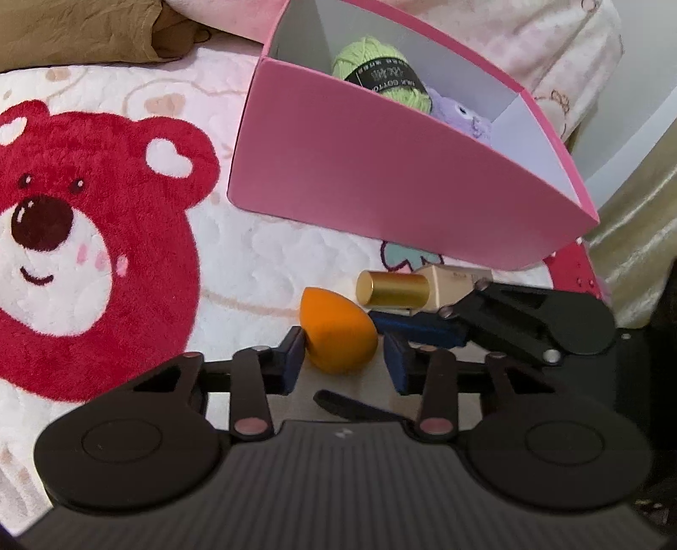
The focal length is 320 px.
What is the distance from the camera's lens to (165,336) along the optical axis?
0.140m

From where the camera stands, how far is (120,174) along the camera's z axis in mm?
165

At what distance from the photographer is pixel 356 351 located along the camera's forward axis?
0.147m

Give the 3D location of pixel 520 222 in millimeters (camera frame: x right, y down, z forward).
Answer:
(133, -29, 204)

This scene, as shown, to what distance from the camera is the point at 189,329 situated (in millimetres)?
147

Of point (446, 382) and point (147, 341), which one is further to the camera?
point (147, 341)

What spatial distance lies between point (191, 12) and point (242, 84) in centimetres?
10.0

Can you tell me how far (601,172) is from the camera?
0.676m

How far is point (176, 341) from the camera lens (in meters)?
0.141

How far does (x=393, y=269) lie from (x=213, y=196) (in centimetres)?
13.4

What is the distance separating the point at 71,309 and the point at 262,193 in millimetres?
131

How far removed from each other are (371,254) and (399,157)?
8.4 cm

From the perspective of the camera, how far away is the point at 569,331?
12.0 cm

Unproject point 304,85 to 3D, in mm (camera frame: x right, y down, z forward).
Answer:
(-15, -73, 116)

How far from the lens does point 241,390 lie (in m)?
0.075

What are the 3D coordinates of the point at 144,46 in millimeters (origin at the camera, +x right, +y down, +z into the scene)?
(-167, -184, 183)

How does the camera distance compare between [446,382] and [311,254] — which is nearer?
[446,382]

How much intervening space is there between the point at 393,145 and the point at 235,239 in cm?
10.6

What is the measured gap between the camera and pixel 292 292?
0.597 feet

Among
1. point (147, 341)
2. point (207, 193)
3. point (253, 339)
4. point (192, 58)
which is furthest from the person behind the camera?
point (192, 58)

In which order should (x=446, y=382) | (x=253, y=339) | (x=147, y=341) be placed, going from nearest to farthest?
(x=446, y=382) → (x=147, y=341) → (x=253, y=339)

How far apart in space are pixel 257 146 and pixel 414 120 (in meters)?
0.077

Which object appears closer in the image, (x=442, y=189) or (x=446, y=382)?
(x=446, y=382)
